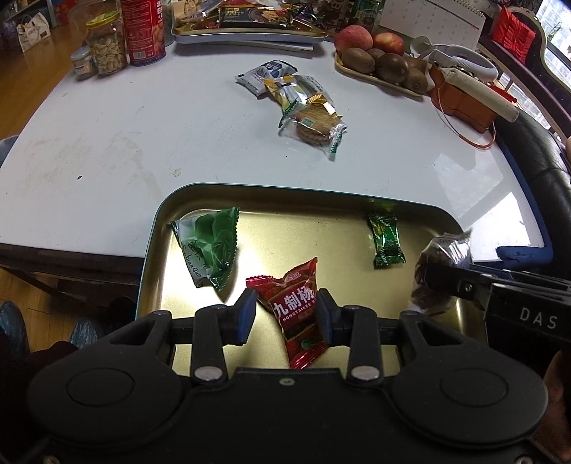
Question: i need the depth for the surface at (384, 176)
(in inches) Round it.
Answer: roughly 12 in

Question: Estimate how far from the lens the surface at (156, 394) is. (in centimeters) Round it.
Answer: roughly 5 cm

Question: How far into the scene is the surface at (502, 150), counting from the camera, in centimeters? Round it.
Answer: roughly 43 cm

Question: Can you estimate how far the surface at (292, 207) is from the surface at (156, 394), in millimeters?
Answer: roughly 221 mm

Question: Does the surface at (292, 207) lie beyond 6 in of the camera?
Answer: yep

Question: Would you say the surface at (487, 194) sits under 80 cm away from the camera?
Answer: yep

